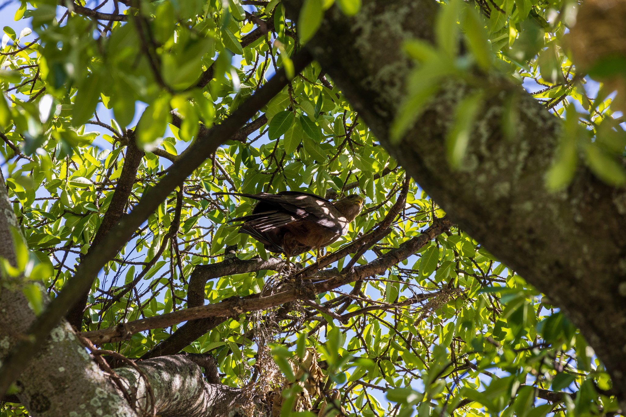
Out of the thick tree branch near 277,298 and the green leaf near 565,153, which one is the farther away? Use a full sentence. Of the pair the thick tree branch near 277,298 and the green leaf near 565,153, the one farther out is the thick tree branch.
